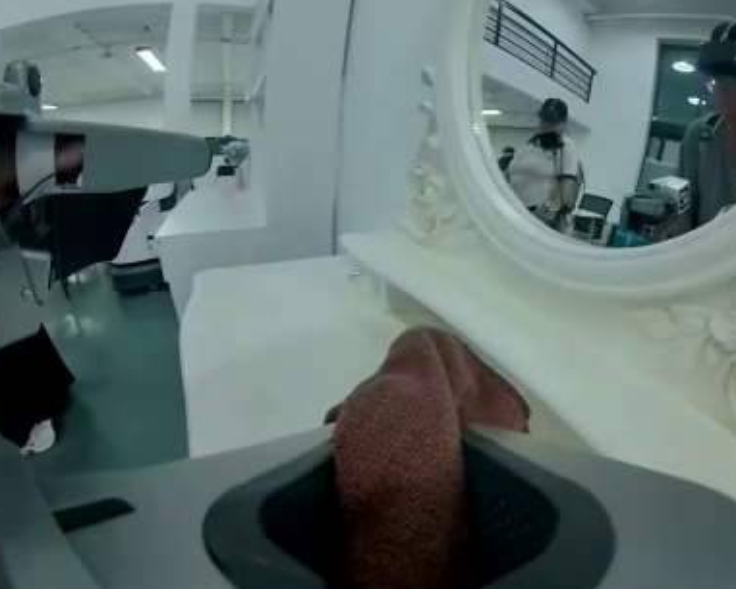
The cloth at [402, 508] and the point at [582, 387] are nine inches apart.
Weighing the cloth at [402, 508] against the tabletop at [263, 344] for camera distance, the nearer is the cloth.
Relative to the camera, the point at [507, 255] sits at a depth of fourteen inches.
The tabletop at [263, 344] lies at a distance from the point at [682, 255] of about nineteen inches.
